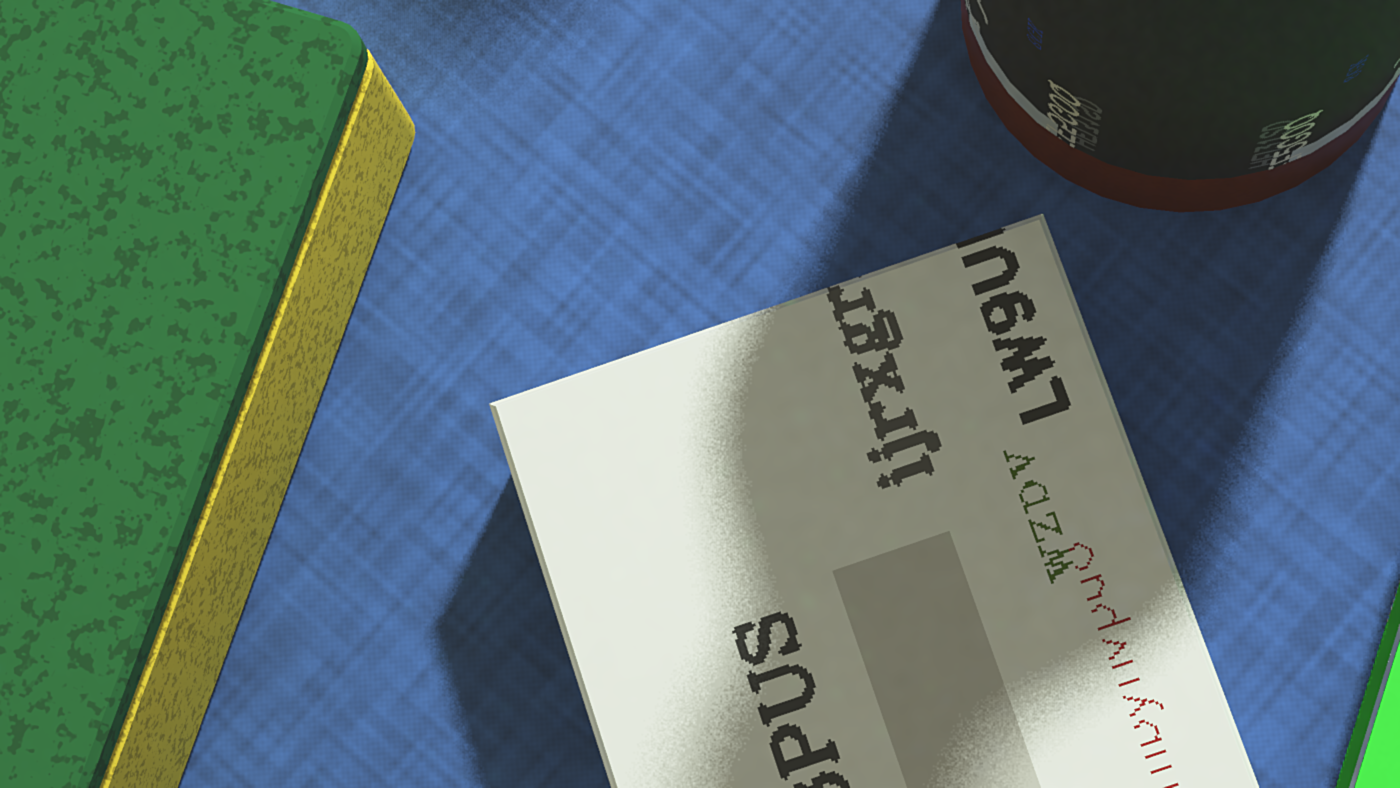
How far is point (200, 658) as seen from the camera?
344 millimetres

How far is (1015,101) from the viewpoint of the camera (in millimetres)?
347

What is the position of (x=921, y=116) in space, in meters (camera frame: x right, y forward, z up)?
(0.030, 0.363, 0.037)

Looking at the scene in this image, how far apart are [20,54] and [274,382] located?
51 mm

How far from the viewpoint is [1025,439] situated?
0.32 metres

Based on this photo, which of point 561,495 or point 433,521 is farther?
point 433,521

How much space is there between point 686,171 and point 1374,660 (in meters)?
0.11

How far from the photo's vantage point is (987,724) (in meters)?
0.32

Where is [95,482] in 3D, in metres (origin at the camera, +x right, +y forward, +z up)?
(-0.072, 0.324, -0.011)

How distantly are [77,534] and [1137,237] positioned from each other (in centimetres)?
14.1

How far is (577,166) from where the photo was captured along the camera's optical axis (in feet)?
1.20

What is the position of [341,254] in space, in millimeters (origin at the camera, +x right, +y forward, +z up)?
(-46, 351, 18)

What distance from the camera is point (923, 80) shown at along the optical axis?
1.195 ft

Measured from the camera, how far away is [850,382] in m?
0.33

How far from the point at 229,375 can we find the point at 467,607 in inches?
1.94

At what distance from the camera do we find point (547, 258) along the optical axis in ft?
1.19

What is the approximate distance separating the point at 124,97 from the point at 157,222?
0.055 feet

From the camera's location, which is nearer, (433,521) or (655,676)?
(655,676)

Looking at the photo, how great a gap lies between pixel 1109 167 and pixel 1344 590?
6.2 cm

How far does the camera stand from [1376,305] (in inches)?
13.86

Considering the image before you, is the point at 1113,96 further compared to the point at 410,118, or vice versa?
the point at 410,118
